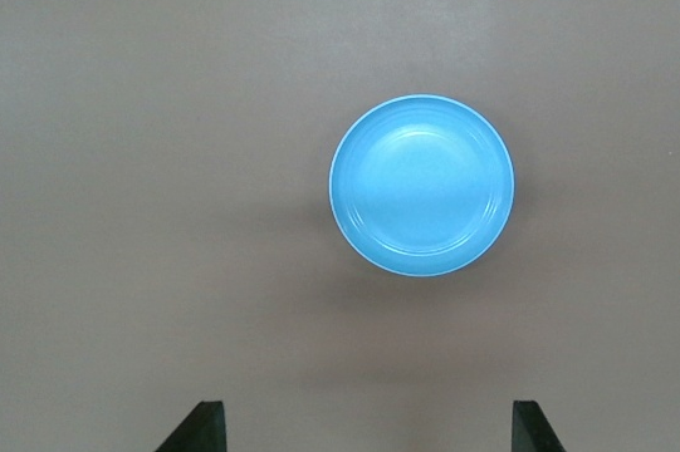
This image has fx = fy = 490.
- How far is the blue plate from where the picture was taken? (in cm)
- about 53.7 centimetres
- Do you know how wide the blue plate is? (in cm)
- about 19.7 centimetres
